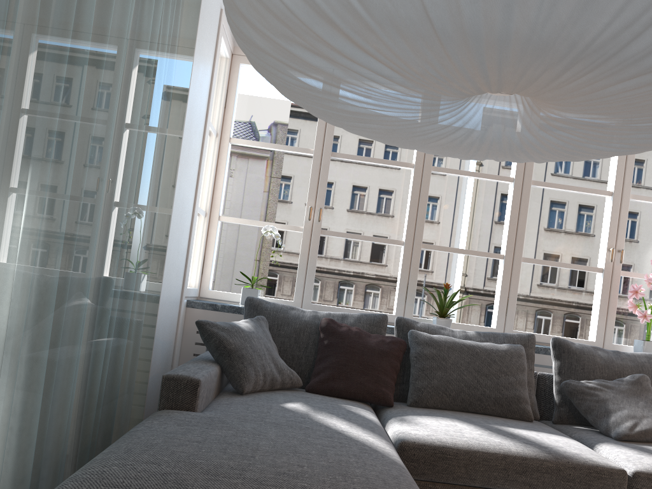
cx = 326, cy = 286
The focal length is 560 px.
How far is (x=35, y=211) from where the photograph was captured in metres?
1.46

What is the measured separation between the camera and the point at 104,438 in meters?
2.24

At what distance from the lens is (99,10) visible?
1.68m

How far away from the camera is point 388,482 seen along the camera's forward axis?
1602 mm

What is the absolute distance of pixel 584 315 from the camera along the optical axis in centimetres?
4861

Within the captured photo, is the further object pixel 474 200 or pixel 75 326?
pixel 474 200

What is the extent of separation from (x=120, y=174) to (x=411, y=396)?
1755mm

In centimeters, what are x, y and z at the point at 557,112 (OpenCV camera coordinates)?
(58, -43, 140)

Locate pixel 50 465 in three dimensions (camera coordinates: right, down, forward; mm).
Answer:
(-863, 559, 1765)

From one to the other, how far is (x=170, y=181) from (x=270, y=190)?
58870mm

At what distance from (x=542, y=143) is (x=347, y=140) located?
197 ft

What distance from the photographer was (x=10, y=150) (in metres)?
1.31

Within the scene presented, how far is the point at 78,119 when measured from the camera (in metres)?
1.64

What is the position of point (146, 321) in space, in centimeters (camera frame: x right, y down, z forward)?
(-83, 16, 261)

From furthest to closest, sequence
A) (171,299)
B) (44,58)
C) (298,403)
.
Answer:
(171,299), (298,403), (44,58)

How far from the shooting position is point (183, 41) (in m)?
2.61

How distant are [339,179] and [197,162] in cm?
5779

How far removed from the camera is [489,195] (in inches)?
2085

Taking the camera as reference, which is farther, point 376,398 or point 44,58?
point 376,398

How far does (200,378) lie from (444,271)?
55508 mm

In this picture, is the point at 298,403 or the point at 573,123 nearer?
the point at 573,123

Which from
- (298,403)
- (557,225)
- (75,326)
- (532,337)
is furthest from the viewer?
(557,225)

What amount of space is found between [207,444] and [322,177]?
2.42 metres
